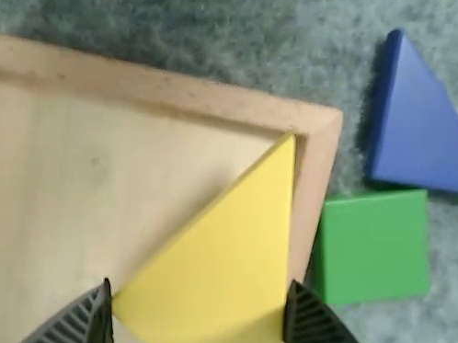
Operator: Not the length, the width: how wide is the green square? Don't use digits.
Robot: Thirty-eight millimetres
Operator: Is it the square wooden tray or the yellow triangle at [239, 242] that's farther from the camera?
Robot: The square wooden tray
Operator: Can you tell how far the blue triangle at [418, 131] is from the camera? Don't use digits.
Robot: One hundred thirty-two millimetres
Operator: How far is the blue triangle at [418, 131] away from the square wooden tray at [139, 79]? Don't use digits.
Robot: Eighty-nine millimetres
